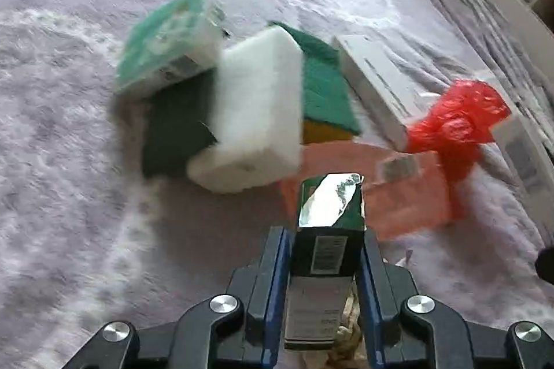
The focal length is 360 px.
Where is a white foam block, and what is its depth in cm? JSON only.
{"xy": [255, 116], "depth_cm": 16.6}
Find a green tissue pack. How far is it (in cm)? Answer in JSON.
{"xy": [175, 43], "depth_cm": 16.4}
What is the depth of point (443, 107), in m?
0.252
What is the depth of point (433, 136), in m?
0.247
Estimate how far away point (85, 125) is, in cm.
17.1
